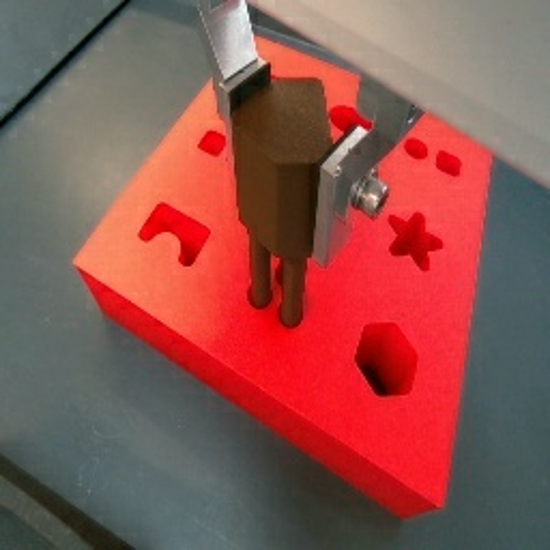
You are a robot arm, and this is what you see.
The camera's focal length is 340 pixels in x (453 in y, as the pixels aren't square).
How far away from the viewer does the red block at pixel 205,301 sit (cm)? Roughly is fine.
20 centimetres or so.
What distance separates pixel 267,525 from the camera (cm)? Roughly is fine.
Depth: 19 centimetres.
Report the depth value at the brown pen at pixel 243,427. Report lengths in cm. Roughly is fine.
I can't answer that: there isn't a brown pen in the photo.
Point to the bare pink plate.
I'd need a view that shows the bare pink plate, and this one doesn't.
